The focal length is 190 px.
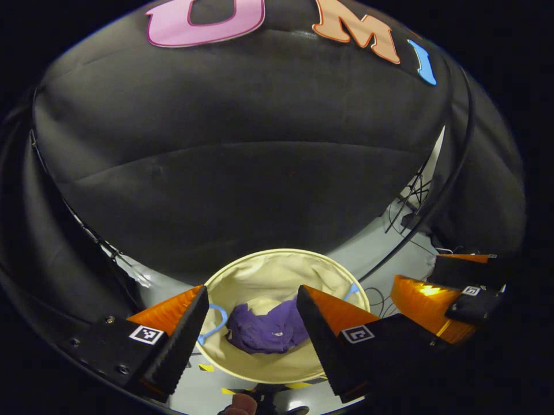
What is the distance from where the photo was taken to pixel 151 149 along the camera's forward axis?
1.048 ft

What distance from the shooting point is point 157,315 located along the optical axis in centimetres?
8.2

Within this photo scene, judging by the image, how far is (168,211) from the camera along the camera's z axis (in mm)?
442

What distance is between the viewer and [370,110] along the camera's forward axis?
14.54 inches

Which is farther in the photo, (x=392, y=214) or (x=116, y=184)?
(x=392, y=214)

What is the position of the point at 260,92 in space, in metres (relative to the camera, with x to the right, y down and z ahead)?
(-0.024, -0.264, 0.304)

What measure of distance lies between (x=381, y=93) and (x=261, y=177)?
1.390 feet

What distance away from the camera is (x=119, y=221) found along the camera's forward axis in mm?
392

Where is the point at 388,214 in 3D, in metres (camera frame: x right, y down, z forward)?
(0.828, 0.057, 1.190)

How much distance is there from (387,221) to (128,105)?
4.871 ft

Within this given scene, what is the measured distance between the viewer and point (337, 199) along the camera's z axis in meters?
0.58

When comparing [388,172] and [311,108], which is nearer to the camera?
[311,108]

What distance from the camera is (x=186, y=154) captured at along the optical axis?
35.8cm

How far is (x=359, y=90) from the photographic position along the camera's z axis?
0.34 meters

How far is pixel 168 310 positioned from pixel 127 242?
54.3 cm

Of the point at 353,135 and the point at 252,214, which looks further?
the point at 252,214

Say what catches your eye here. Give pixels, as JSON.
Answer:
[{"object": "crumpled purple garment", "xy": [268, 332]}, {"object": "round cream laundry hamper", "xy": [258, 271]}]

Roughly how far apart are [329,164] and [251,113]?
25.2 centimetres
